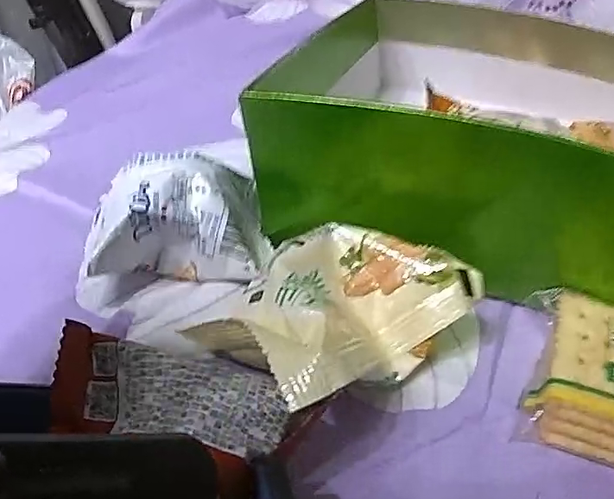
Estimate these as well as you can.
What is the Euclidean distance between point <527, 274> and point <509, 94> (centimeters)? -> Looks like 19.4 cm.
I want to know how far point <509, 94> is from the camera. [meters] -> It's 0.331 m away.
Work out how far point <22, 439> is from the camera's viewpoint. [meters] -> Point <22, 439> sits about 0.065 m away.
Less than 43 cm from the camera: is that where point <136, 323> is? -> yep
